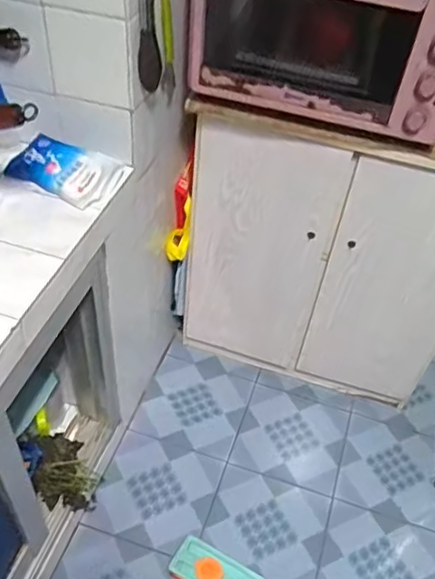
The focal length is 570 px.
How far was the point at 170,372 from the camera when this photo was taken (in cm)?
167.6

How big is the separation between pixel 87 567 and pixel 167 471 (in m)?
0.310

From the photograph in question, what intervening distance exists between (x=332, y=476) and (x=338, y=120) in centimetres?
88.8

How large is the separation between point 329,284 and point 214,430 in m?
0.502

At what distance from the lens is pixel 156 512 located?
138.0 cm

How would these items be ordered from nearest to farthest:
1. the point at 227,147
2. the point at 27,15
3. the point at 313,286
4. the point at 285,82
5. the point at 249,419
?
the point at 27,15 → the point at 285,82 → the point at 227,147 → the point at 313,286 → the point at 249,419

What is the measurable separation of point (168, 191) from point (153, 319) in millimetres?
398

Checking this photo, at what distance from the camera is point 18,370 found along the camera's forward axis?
2.975 ft

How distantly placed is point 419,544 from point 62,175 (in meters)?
1.189

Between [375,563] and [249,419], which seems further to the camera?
[249,419]

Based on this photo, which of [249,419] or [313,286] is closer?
[313,286]

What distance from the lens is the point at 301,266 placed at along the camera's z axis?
1.417 m

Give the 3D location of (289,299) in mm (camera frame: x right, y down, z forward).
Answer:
(184, 30, 1470)

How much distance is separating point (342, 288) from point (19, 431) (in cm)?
87.0

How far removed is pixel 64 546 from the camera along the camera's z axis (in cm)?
127.3

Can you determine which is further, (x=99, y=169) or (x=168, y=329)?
(x=168, y=329)

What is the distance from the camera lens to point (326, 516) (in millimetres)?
1412

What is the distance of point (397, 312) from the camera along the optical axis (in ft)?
4.873

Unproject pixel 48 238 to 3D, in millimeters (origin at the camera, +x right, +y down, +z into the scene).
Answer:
(-288, -84, 995)

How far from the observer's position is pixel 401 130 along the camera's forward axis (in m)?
1.137

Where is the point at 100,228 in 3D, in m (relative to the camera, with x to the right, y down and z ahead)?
(-0.214, -0.107, 1.075)

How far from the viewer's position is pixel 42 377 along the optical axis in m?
1.336

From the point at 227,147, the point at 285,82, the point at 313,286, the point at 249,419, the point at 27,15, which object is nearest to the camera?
the point at 27,15
